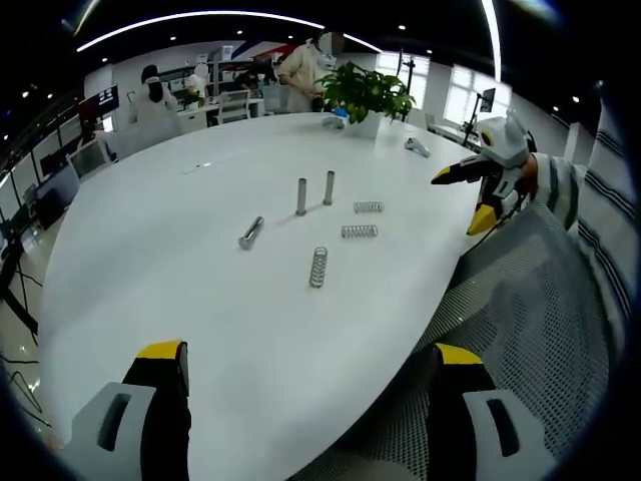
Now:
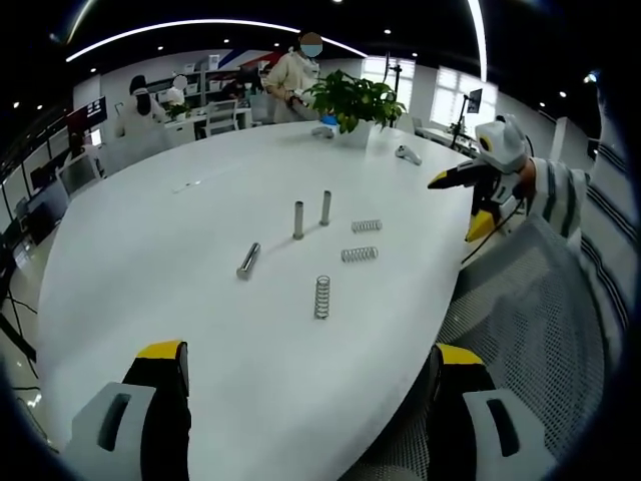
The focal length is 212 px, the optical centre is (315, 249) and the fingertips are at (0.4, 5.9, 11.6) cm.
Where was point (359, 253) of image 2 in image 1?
[358, 230]
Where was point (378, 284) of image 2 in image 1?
[376, 260]
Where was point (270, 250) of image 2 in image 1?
[273, 224]
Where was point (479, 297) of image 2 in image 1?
[478, 284]
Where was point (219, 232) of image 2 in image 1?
[225, 208]
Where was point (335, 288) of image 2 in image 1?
[331, 261]
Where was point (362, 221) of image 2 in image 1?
[364, 202]
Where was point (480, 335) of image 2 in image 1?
[477, 321]
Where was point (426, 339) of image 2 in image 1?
[421, 318]
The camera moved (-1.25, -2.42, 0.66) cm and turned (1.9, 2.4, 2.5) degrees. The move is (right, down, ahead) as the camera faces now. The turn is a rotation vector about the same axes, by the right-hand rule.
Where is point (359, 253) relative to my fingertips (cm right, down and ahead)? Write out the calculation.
Match in image 1: (358, 230)
Lens distortion: small
Corrected for the turn = (358, 230) rotated by (-1.9, -2.4, -2.5) degrees = (348, 236)
Shift in y = 236 - 253 = -17 px
Pixels from centre = 236 - 249 = -13 px
Depth = (focal length · move down - pixels from centre · move ahead) / shift = (212 · (-2.42) - (-13) · 0.66) / (-17) = (-513.04 - (-8.58)) / (-17) = -504.46 / (-17) = 29.7 cm
Right of the camera = (x - centre x) · depth / focal length = (359 - 315) · 29.7 / 212 = 6.2 cm
Down from the camera = (y - centre y) · depth / focal length = (253 - 249) · 29.7 / 212 = 0.6 cm
From the fingertips = (right, down, depth) - fingertips = (6.2, 0.6, 29.7) - (0.4, 5.9, 11.6) = (5.8, -5.3, 18.1) cm
Would the fingertips close on that exact spot? no
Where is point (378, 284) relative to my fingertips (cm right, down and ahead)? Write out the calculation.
Match in image 1: (376, 260)
Lens distortion: small
Corrected for the turn = (376, 260) rotated by (-1.9, -2.4, -2.5) degrees = (367, 264)
Shift in y = 264 - 284 = -20 px
Pixels from centre = 264 - 249 = 15 px
Depth = (focal length · move down - pixels from centre · move ahead) / shift = (212 · (-2.42) - 15 · 0.66) / (-20) = (-513.04 - 9.9) / (-20) = -522.94 / (-20) = 26.1 cm
Right of the camera ≈ 8.1 cm
Down from the camera ≈ 4.4 cm
From the fingertips = (right, down, depth) - fingertips = (8.1, 4.4, 26.1) - (0.4, 5.9, 11.6) = (7.7, -1.5, 14.5) cm
Would the fingertips close on that exact spot? no
